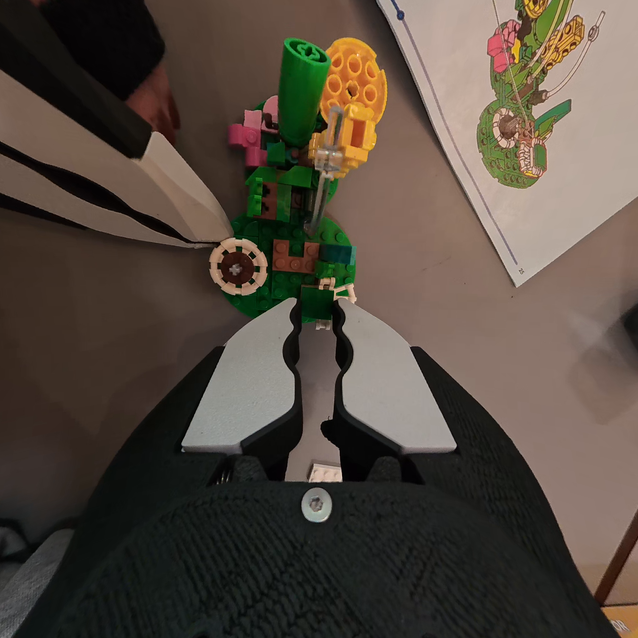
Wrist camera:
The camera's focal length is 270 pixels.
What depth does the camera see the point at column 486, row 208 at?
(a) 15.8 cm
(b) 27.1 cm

a

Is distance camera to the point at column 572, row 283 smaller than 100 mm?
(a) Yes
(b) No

b

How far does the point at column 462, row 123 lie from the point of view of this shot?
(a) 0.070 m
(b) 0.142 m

b

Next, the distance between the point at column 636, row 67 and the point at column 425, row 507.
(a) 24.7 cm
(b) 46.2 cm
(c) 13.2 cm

a

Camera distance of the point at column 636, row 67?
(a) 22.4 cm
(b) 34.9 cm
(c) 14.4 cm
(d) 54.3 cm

c

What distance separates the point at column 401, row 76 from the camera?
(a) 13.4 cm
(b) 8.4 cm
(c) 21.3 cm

a

